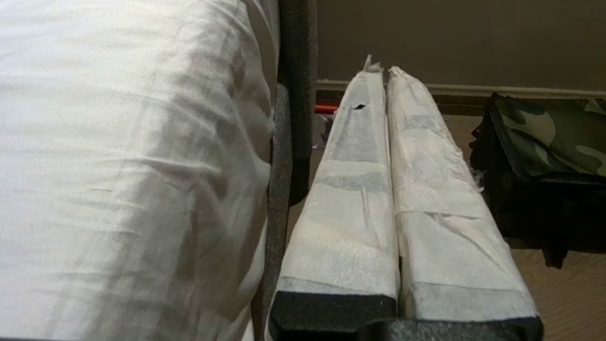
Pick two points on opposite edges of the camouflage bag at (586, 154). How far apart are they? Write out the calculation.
Actual size ≈ 26.3 cm
Opposite edges: (578, 249), (592, 99)
Size in the image = √((592 − 578)² + (249 − 99)²) = 151 px
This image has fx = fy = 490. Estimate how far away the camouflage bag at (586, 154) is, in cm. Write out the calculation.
Distance from the camera = focal length × actual size / size in the image = 490 × 26.3 / 151 = 85.3 cm
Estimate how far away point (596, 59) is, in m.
0.99
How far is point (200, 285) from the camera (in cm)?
30.8
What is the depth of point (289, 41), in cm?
66.3
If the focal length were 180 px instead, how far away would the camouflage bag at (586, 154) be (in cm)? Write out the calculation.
Distance from the camera = focal length × actual size / size in the image = 180 × 26.3 / 151 = 31.4 cm
